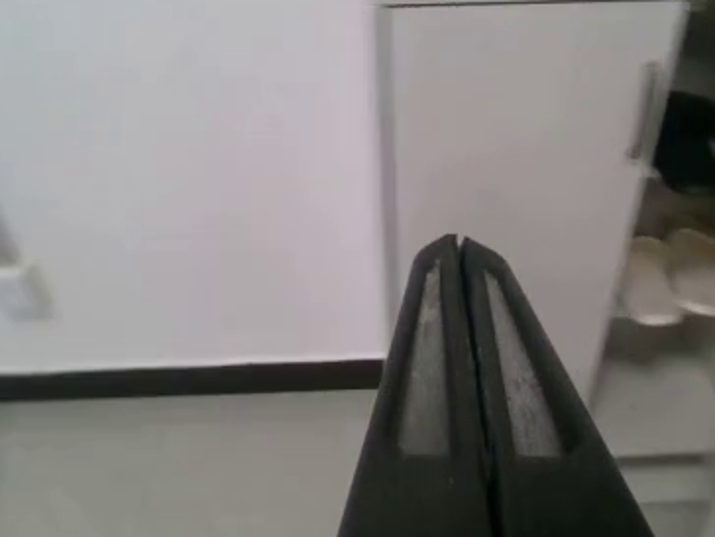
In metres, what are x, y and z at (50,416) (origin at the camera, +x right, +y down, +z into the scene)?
(-0.523, 0.253, 1.137)

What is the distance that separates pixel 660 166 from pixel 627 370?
0.432 metres

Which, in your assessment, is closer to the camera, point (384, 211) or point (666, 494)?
point (384, 211)

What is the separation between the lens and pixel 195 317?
1054 mm

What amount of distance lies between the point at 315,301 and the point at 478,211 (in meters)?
0.480

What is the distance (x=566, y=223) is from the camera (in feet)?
1.999

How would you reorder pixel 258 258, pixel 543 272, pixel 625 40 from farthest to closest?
pixel 258 258, pixel 543 272, pixel 625 40

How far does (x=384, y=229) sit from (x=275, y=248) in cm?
38.5

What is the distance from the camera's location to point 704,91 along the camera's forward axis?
0.809 meters

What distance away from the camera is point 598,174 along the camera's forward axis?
57.6 cm

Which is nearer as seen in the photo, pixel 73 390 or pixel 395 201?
pixel 395 201

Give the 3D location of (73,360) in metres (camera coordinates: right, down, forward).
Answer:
(-0.472, 0.155, 1.114)

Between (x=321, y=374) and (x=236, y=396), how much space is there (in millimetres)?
154

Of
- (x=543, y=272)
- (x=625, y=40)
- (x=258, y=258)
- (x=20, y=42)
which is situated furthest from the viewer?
(x=258, y=258)

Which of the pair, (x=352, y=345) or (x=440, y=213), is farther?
(x=352, y=345)

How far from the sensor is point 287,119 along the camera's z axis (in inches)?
33.07

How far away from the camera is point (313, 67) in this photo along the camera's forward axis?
2.625 feet

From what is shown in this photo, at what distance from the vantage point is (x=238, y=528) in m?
0.963

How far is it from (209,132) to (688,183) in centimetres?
57.6

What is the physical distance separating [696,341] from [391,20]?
2.497 ft

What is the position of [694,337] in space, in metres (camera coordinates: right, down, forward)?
(0.530, 0.108, 0.979)

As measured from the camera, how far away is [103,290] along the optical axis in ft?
3.345

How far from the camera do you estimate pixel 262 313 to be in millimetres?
1046
